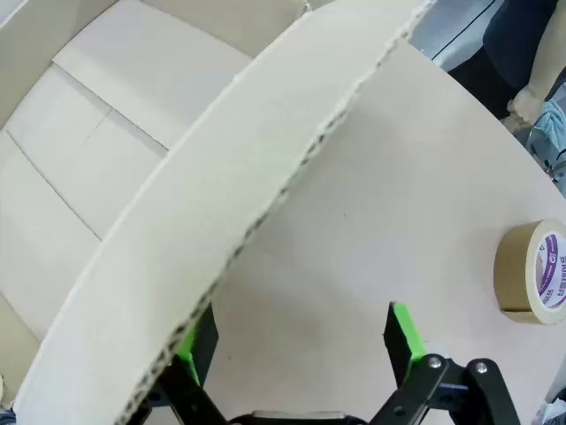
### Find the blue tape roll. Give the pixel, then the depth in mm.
The camera can't see the blue tape roll from here.

### Where in the image do you see a tape roll, and how far from the camera (in mm)?
column 530, row 271, 230 millimeters

### Roughly how far is pixel column 50, row 61 from pixel column 253, row 171 in the actual scene? Reply in plain English.
About 311 millimeters apart.

